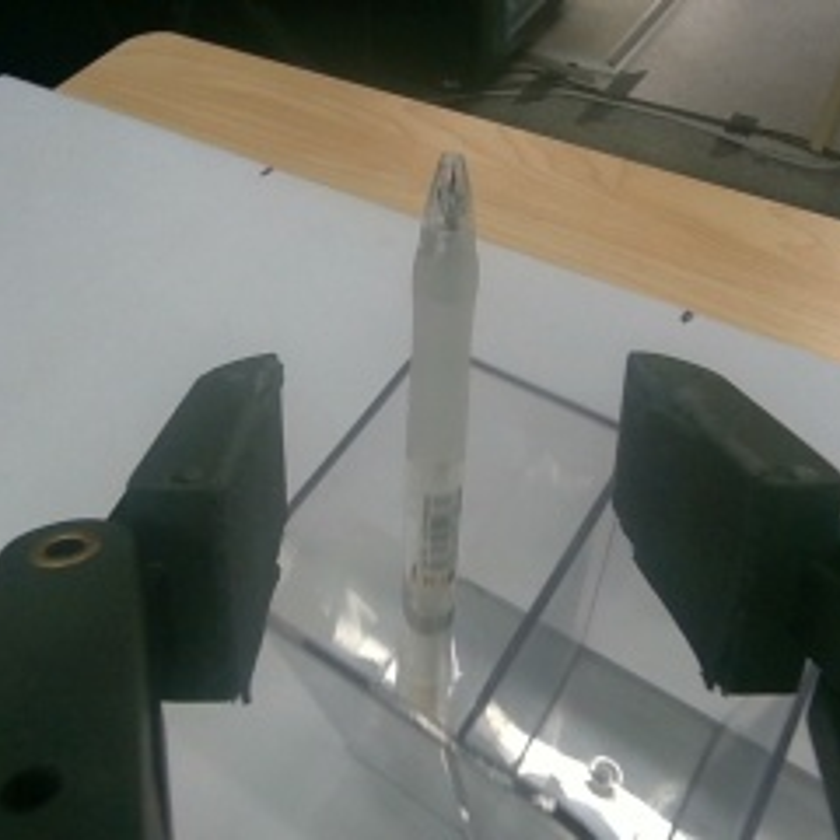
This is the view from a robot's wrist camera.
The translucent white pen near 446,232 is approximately 1.0 cm in width.
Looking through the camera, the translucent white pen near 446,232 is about 12.5 cm away.
